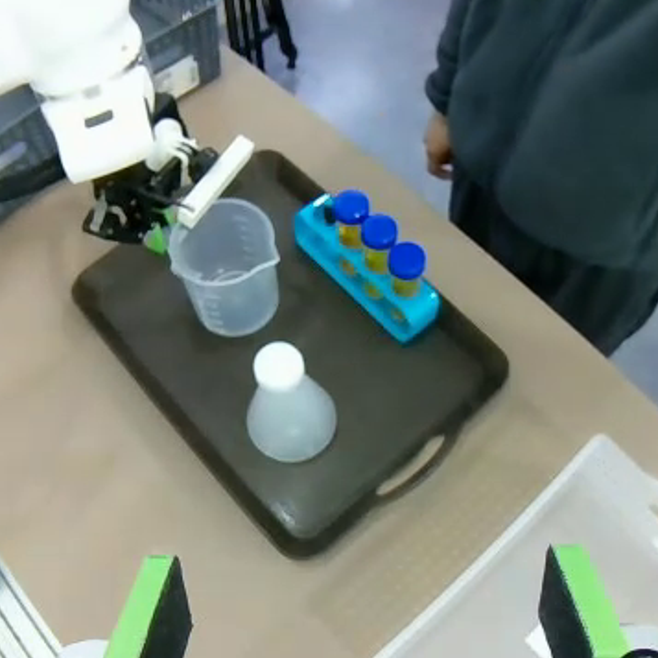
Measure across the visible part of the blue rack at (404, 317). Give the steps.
Physical size: about 17.3 cm
Edges: (303, 209), (427, 325)
Size in pixels = sqrt((427 - 303)^2 + (325 - 209)^2) = 170 px
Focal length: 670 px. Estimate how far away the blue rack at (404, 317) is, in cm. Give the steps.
Distance from the camera = focal length * physical size / size in pixels = 670 * 17.3 / 170 = 68.2 cm
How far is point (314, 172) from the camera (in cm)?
76.6
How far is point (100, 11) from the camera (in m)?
0.363
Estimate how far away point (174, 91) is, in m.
0.790
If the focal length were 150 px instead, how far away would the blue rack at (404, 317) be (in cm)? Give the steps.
Distance from the camera = focal length * physical size / size in pixels = 150 * 17.3 / 170 = 15.3 cm
